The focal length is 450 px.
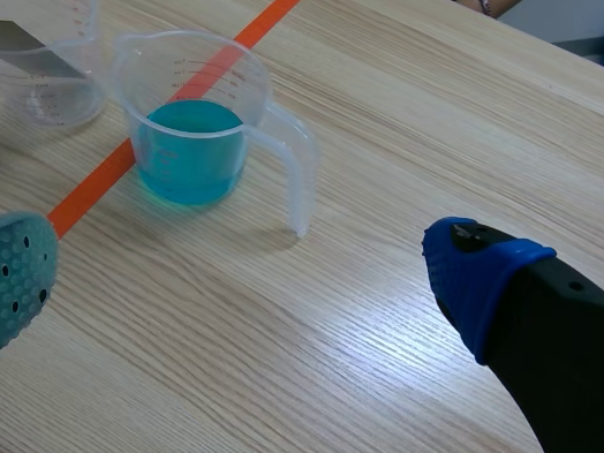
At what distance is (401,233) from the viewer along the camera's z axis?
342mm

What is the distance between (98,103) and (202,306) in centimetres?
18.1

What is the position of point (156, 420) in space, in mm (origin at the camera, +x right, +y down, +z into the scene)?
(-84, 112, 256)

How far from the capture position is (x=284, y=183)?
348mm

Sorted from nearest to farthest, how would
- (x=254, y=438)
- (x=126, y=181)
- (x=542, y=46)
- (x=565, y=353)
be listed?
1. (x=565, y=353)
2. (x=254, y=438)
3. (x=126, y=181)
4. (x=542, y=46)

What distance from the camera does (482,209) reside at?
36.5 centimetres

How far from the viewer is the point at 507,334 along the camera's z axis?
0.295 feet

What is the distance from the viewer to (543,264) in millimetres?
84

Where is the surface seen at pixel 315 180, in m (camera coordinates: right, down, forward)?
(0.010, -0.035, 0.344)

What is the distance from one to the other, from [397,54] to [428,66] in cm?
3.2

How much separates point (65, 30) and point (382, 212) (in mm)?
287

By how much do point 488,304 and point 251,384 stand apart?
0.210 metres

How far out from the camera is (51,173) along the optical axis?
12.68 inches

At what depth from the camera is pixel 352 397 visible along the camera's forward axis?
28.0cm

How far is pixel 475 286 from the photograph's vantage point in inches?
3.75

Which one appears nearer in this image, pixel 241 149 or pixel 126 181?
pixel 241 149

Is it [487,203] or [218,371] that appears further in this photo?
[487,203]

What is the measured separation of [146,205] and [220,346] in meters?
0.116

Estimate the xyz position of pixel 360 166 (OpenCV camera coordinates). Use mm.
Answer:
(47, -49, 368)

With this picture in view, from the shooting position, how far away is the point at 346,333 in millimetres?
299

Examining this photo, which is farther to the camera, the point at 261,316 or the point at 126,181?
the point at 126,181

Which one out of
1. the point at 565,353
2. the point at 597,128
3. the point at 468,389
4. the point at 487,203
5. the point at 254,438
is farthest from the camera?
the point at 597,128

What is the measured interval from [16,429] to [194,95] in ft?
0.780
